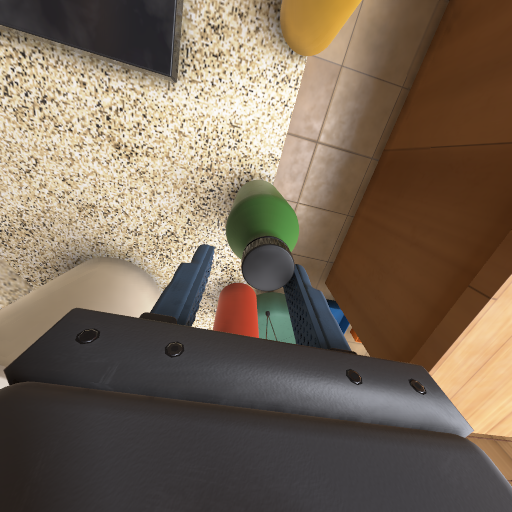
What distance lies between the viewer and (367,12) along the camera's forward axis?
915 mm

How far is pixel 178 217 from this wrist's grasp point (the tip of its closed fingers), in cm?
23.2

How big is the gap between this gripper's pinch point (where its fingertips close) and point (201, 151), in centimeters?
22.7

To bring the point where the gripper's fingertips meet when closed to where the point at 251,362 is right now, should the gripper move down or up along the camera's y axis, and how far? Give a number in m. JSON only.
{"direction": "down", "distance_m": 0.021}

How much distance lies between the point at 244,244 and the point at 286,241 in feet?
0.108

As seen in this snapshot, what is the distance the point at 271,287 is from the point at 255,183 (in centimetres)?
17.2

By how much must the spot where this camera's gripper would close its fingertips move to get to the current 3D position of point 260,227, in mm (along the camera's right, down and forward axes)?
(7, -29, 8)

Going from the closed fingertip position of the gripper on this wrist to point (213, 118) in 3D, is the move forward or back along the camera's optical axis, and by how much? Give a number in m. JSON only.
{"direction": "forward", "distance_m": 0.133}

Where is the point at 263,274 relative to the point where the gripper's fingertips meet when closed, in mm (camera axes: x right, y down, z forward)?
(9, 4, -17)

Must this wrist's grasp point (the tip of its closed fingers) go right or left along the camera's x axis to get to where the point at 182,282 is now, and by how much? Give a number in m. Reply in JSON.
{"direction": "left", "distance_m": 0.030}

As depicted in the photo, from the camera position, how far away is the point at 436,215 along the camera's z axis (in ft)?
2.502

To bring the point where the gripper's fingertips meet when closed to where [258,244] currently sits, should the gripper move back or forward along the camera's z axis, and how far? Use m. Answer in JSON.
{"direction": "back", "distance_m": 0.022}

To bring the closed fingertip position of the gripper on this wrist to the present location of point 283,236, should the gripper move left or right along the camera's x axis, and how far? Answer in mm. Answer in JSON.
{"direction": "right", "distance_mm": 25}

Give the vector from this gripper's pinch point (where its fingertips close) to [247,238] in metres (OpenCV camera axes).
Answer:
(-0.002, -0.021, 0.010)

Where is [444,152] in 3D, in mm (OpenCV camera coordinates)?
(691, -379, 783)

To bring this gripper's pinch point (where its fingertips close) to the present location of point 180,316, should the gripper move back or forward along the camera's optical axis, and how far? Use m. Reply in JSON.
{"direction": "back", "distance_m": 0.070}

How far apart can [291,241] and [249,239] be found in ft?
0.132

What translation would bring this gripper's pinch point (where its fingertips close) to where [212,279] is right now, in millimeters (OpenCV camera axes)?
(-75, 35, 236)

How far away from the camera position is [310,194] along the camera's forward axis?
1.225 m

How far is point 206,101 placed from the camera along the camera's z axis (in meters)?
0.278
